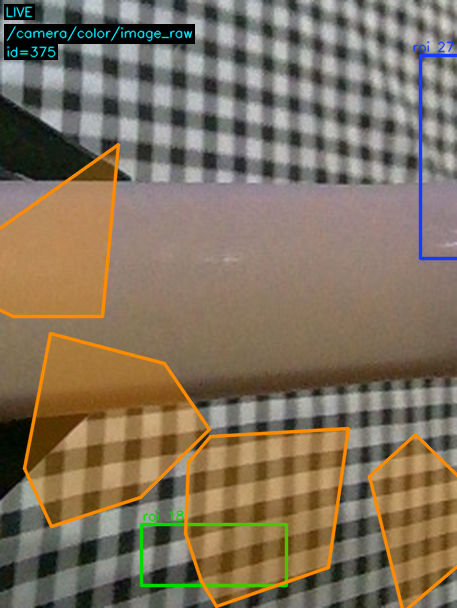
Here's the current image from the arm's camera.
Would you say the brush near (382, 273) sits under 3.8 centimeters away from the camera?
no
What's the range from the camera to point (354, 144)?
48.8 centimeters
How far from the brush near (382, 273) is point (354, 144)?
41.8 centimeters
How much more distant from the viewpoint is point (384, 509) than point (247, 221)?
41.0 centimeters
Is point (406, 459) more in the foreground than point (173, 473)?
no
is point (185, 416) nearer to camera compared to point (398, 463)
yes
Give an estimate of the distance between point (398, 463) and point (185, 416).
16.5 centimeters
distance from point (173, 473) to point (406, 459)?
17.4 centimeters
